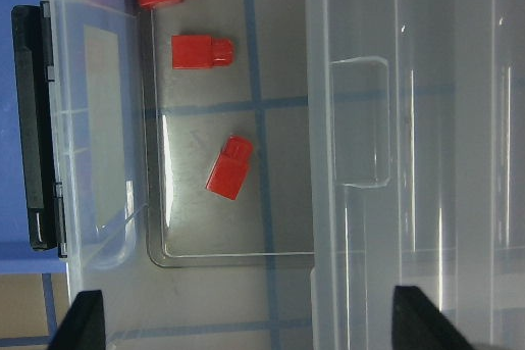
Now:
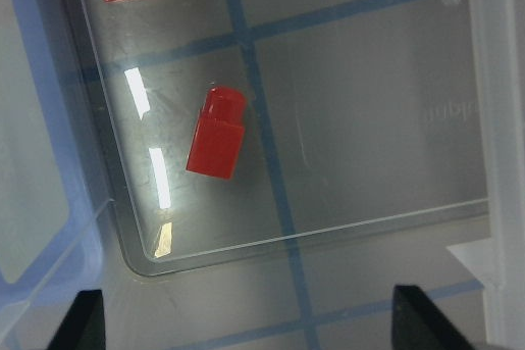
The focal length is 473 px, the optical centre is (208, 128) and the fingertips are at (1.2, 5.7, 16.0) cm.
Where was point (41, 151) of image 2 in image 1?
[119, 157]
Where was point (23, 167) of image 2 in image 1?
[111, 164]
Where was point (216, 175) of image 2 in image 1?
[226, 196]
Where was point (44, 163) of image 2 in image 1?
[119, 165]
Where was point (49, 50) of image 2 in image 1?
[130, 94]
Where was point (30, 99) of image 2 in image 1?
[118, 123]
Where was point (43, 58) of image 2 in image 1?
[127, 98]
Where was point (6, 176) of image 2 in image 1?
[104, 165]
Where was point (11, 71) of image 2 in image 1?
[113, 104]
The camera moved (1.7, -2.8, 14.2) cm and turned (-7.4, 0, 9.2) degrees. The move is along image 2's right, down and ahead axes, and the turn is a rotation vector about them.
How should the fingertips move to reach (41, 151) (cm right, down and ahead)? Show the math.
Same point in image 1: (119, 157)
Lens distortion: small
Without the rotation = (119, 157) rotated by (7.4, 0, -9.2) degrees = (120, 110)
Disparity in x = 120 - 41 = 79 px
Pixels from centre = 120 - 208 = -88 px
Depth = (focal length · move right - pixels from centre · move ahead) / disparity = (473 · 1.7 - (-88) · 14.2) / 79 = (804.1 - (-1249.6)) / 79 = 2053.7 / 79 = 26.0 cm
Right of the camera = (x - centre x) · depth / focal length = (41 - 208) · 26.0 / 473 = -9.2 cm
Down from the camera = (y - centre y) · depth / focal length = (151 - 128) · 26.0 / 473 = 1.3 cm
From the fingertips = (right, down, depth) - fingertips = (-9.2, 1.3, 26.0) - (1.2, 5.7, 16.0) = (-10.4, -4.4, 10.0) cm
Between the fingers? no
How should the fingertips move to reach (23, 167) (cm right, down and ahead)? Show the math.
Same point in image 1: (111, 164)
Lens distortion: small
Without the rotation = (111, 164) rotated by (7.4, 0, -9.2) degrees = (113, 118)
Disparity in x = 113 - 23 = 90 px
Pixels from centre = 113 - 208 = -95 px
Depth = (focal length · move right - pixels from centre · move ahead) / disparity = (473 · 1.7 - (-95) · 14.2) / 90 = (804.1 - (-1349)) / 90 = 2153.1 / 90 = 23.9 cm
Right of the camera = (x - centre x) · depth / focal length = (23 - 208) · 23.9 / 473 = -9.3 cm
Down from the camera = (y - centre y) · depth / focal length = (167 - 128) · 23.9 / 473 = 2.0 cm
From the fingertips = (right, down, depth) - fingertips = (-9.3, 2.0, 23.9) - (1.2, 5.7, 16.0) = (-10.5, -3.7, 7.9) cm
Between the fingers? no
